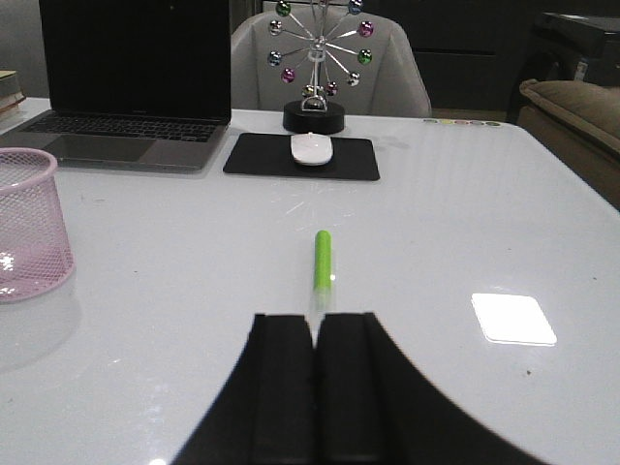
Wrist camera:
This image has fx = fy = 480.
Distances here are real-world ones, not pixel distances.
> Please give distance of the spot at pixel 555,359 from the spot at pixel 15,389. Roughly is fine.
37 centimetres
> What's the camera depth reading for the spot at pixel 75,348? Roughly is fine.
34 centimetres
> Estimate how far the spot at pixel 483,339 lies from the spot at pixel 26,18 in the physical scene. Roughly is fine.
121 centimetres
